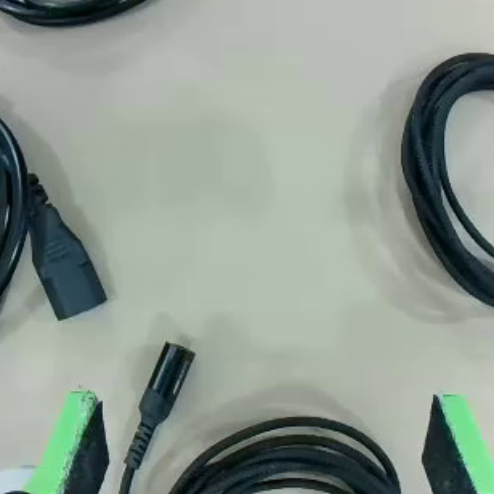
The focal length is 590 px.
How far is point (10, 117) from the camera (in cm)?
25.2
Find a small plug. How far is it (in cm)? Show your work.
Pixel: (74, 289)
Endpoints: (30, 189), (83, 311)
Span in pixels = √((83 - 30)² + (311 - 189)²) = 133 px
Real span ≈ 5.7 cm
Depth = focal length · real span / span in pixels = 590 · 5.7 / 133 = 25.3 cm
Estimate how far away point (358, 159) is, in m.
0.278
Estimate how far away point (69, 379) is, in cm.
24.2
